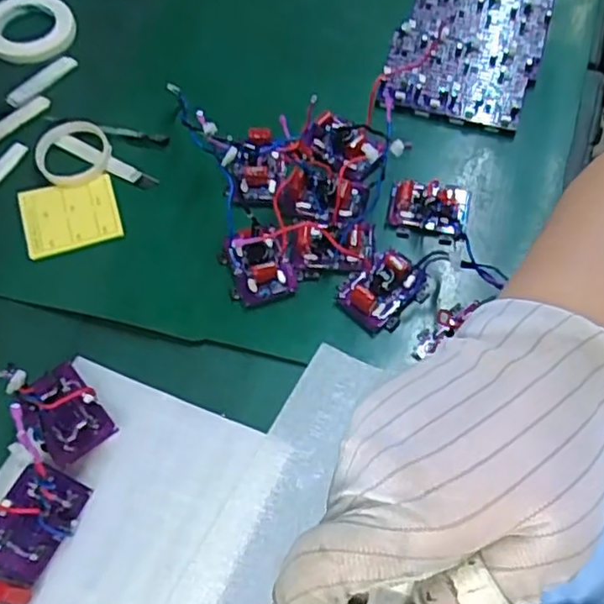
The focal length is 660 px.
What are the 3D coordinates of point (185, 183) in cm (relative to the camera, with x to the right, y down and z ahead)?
(-13.9, -14.3, 86.1)

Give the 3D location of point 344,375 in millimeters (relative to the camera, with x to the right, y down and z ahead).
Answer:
(47, 80, 706)

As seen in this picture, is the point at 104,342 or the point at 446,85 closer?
the point at 104,342

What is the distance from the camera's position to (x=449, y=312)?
29.27 inches

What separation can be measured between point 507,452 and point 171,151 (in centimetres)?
77.0

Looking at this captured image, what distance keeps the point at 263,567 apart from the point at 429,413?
1.559ft

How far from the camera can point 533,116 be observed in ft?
2.918

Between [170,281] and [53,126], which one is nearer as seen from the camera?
[170,281]

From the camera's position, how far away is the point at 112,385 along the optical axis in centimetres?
72.6

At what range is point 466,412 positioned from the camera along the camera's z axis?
200 millimetres

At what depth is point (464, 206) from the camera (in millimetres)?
815

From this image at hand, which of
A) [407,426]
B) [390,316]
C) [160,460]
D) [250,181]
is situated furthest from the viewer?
[250,181]

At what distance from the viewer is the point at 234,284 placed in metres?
0.788

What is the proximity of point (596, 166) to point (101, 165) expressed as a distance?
2.255ft

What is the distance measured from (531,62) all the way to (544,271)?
27.68 inches

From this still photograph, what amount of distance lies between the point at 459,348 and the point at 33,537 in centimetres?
54.0

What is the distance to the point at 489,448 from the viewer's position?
0.614 ft

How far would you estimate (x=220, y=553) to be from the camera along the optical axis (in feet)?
2.050

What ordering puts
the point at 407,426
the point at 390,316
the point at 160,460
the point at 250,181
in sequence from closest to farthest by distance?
the point at 407,426, the point at 160,460, the point at 390,316, the point at 250,181

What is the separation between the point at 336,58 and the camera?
1055mm

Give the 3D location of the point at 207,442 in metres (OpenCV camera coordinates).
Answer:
(-0.096, 0.146, 0.689)

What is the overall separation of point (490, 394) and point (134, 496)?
1.784 ft

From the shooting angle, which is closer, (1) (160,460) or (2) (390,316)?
(1) (160,460)
